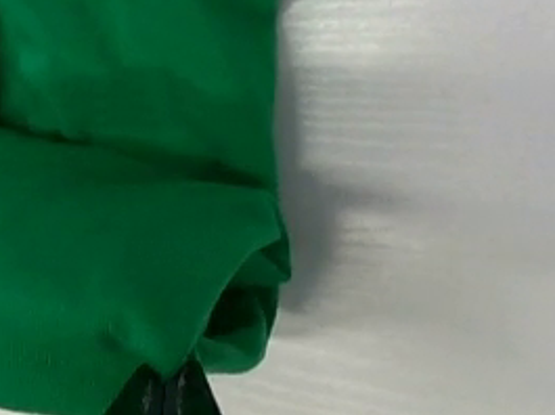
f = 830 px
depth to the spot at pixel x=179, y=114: 7.4 inches
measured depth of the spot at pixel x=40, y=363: 6.5 inches
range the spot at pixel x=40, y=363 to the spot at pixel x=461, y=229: 3.7 inches
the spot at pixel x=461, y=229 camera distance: 7.2 inches
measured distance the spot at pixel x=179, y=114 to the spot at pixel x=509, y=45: 2.8 inches
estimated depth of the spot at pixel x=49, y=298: 6.3 inches
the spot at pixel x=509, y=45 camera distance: 6.5 inches
